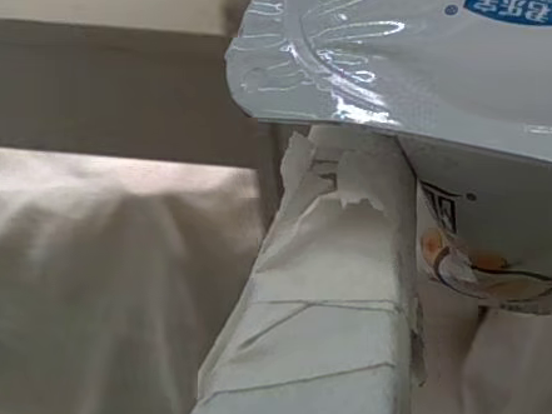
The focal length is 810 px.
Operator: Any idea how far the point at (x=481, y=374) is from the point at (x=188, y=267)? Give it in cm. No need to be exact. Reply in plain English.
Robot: Looks like 29 centimeters.
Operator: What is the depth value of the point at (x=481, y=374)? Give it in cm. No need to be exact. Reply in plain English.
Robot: I'd say 79 centimeters.
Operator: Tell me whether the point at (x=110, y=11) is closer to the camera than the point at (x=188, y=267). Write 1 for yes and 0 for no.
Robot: 1
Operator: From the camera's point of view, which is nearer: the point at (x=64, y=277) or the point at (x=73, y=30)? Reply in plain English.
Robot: The point at (x=73, y=30) is the nearer one.
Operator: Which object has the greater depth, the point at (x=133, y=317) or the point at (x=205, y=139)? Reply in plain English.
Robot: Looks like the point at (x=133, y=317).
